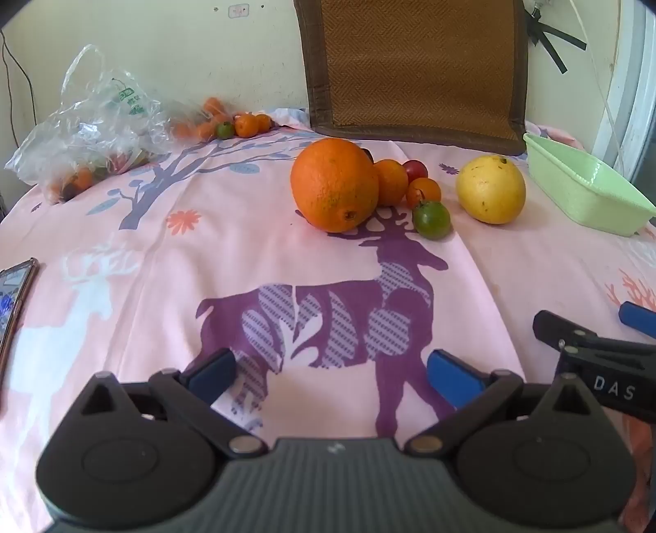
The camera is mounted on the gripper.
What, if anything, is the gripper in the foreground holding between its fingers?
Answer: The gripper in the foreground is not holding any object between its fingers.
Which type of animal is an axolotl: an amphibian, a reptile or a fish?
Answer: An amphibian
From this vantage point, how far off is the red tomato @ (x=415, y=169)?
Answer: 25.7 cm.
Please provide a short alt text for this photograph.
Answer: Assorted fruit rests on a printed cloth in front of a black robotic gripper, with a plastic bag and a green container nearby.
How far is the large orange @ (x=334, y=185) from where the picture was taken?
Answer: 18.5 cm.
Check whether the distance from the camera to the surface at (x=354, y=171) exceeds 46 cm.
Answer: No.
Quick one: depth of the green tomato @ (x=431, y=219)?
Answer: 21.0 cm.
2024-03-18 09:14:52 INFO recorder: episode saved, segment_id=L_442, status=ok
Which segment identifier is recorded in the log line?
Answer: The segment identifier recorded in the log line is L_442.
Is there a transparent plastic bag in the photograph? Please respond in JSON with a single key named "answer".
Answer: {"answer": "yes"}
